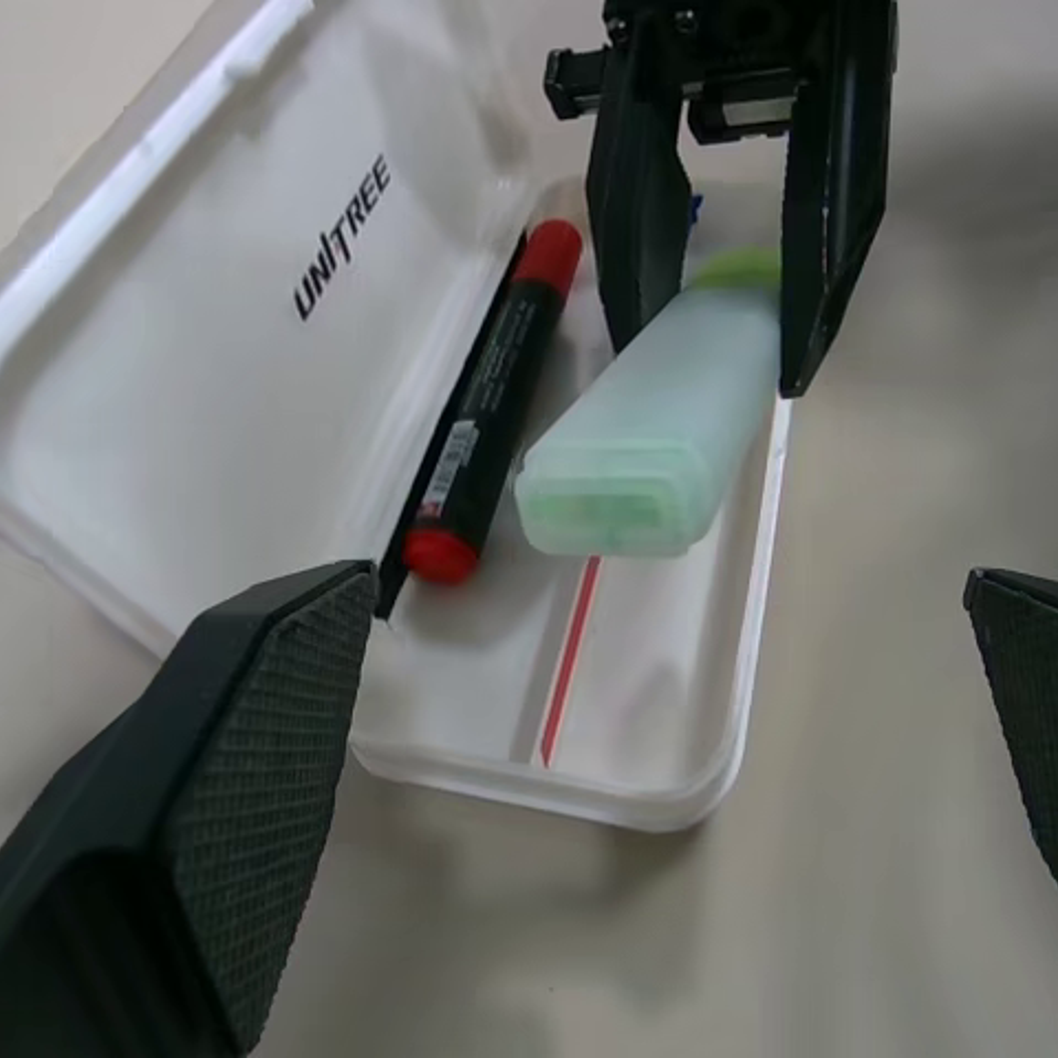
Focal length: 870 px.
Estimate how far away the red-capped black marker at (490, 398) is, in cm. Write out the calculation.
Real span ~ 1.6 cm
Edges: (465, 388), (526, 413)
Apparent span = sqrt((526 - 465)**2 + (413 - 388)**2) = 66 px
Distance from the camera = focal length * real span / apparent span = 870 * 1.6 / 66 = 21.1 cm
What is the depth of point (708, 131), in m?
0.20
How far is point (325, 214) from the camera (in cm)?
18.7
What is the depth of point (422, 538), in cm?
19.5
